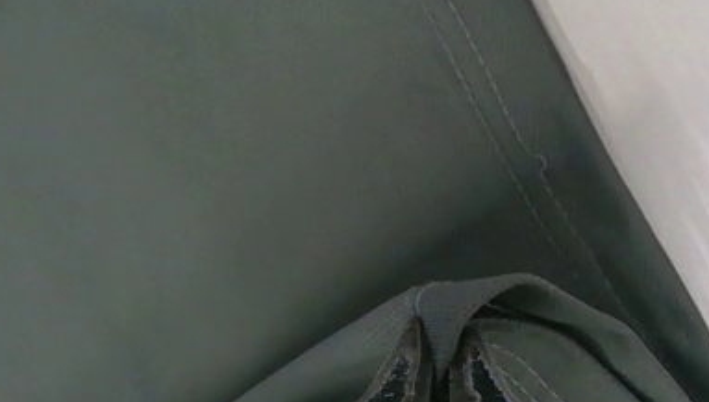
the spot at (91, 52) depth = 8.9 inches
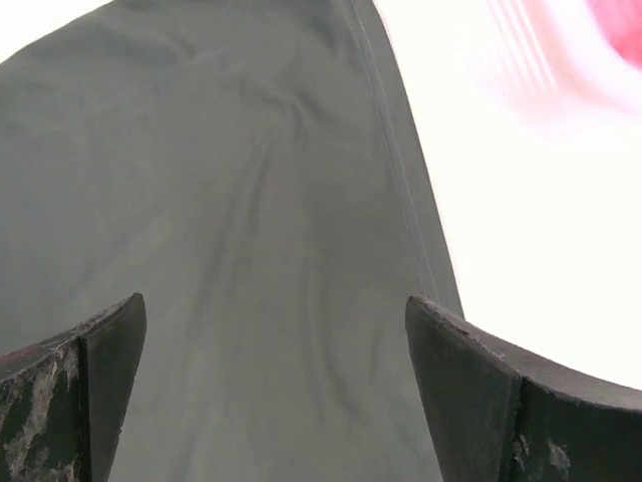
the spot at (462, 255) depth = 10.4 inches
